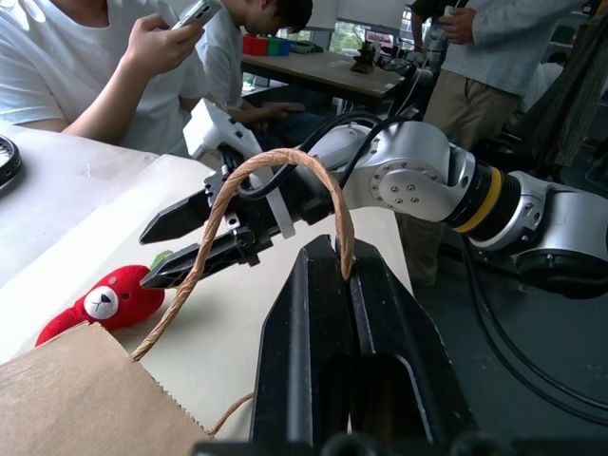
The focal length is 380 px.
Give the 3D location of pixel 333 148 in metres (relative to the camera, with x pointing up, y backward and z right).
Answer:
(0.058, -0.271, 0.022)

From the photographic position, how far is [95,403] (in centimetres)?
11.1

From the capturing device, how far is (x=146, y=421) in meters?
0.110

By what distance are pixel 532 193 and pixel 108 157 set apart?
55.4 cm

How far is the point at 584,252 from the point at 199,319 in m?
0.301

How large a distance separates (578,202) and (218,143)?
26.2cm

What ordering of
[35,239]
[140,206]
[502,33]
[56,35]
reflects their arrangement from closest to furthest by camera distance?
[35,239], [140,206], [56,35], [502,33]

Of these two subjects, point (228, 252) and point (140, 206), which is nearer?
point (228, 252)

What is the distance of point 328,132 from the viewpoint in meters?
0.273

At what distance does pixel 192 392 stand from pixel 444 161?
0.799 ft

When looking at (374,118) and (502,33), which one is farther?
(502,33)

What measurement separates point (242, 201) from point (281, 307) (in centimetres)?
18.8

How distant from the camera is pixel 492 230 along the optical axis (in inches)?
11.28

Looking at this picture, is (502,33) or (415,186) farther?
(502,33)

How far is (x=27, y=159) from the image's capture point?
512 mm

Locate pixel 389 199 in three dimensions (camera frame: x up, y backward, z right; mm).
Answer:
(22, -278, 63)

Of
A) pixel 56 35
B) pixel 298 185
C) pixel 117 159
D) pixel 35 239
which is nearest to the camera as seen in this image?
pixel 298 185

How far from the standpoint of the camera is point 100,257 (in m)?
0.375

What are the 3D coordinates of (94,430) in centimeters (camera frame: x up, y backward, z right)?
(-5.7, -10.5, -5.9)

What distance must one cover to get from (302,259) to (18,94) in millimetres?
790

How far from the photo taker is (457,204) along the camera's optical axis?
27.5 cm

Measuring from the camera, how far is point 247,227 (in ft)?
0.827

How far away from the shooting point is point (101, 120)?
671mm
